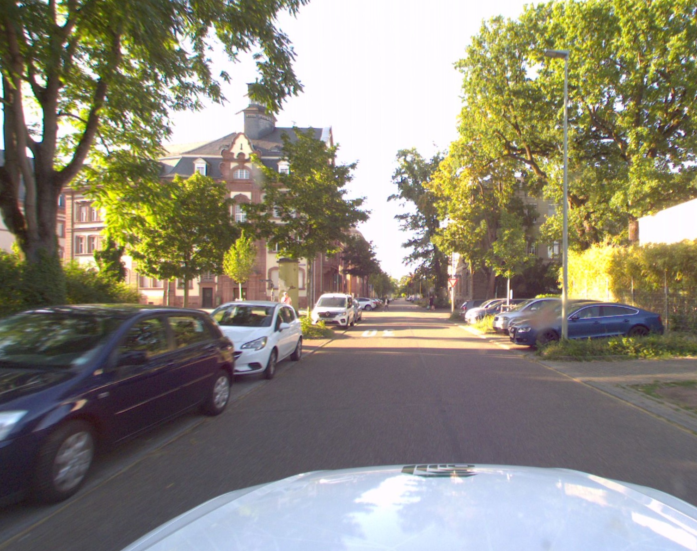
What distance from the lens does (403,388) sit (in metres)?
7.58

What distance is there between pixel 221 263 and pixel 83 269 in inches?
642

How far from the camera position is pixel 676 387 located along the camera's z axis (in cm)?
659

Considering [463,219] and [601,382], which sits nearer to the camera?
[601,382]

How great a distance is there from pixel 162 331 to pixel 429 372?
17.4 feet

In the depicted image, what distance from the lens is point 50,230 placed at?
58.7 feet

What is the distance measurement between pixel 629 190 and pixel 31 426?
90.3 ft

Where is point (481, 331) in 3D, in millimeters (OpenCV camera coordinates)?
(6064, 2453, 19390)

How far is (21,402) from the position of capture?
3.75 m

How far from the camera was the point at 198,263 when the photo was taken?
40.3 metres

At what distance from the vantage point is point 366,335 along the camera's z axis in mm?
19173

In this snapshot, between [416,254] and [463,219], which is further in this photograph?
[416,254]

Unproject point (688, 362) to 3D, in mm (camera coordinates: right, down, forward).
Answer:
(7610, 1916, 8754)

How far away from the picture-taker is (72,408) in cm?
396

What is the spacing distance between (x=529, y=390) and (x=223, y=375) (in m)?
4.73

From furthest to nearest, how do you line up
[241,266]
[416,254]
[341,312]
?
[416,254], [241,266], [341,312]

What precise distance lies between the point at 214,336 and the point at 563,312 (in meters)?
8.89

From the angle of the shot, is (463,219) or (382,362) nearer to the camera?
(382,362)

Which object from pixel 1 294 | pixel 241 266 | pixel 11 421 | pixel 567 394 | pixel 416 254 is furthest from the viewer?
pixel 416 254

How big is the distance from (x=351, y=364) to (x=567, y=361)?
5.21m

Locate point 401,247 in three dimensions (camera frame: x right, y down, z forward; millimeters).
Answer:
(7853, -3799, 62512)

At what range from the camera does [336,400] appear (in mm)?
7022

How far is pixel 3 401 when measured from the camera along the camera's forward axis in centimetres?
374
